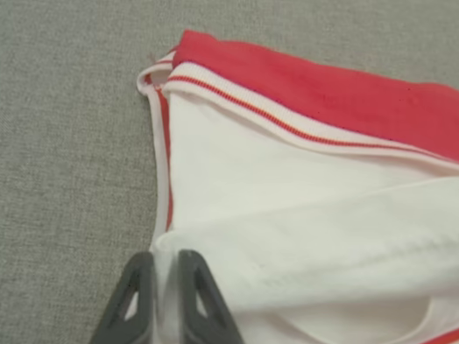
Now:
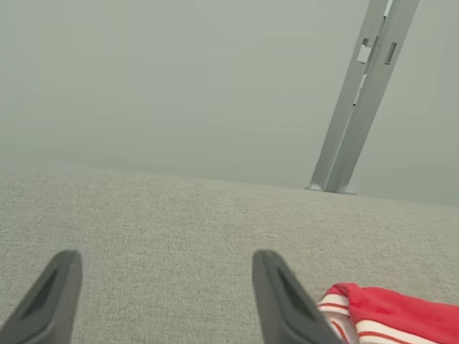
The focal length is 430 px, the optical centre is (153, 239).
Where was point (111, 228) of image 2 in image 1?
out of view
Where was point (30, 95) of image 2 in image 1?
out of view
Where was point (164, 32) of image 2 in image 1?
out of view
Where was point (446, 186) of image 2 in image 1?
out of view
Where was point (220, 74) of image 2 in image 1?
out of view
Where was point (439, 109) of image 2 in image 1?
out of view
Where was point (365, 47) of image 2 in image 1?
out of view
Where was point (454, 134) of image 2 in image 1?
out of view
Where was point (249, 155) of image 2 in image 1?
out of view
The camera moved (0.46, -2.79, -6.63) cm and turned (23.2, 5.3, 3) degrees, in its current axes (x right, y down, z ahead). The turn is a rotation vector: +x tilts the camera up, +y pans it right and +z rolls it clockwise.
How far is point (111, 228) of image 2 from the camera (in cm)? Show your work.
In image 1: out of view, so can't triangulate
Estimated depth ~ 34.9 cm
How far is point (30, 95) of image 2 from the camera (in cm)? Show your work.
In image 1: out of view, so can't triangulate
Estimated depth ~ 72.4 cm
